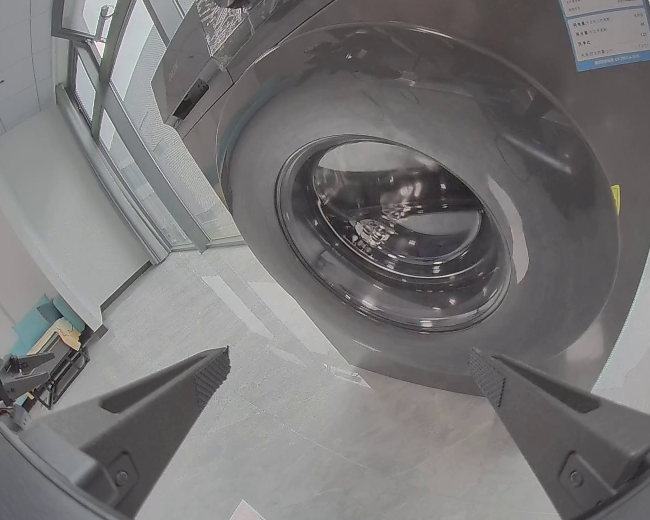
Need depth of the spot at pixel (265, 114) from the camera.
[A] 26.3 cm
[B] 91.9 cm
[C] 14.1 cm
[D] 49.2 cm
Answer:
[A]
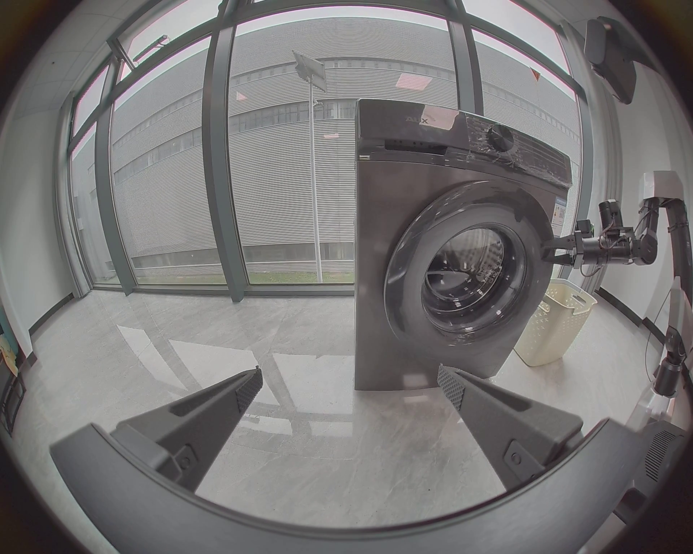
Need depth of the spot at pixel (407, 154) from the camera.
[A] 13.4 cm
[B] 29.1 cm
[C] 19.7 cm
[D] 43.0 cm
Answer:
[B]
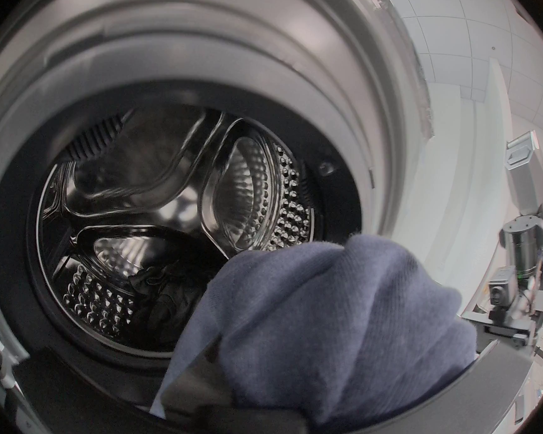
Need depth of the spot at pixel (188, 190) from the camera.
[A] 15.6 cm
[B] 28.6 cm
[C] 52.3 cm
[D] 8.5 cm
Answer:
[B]
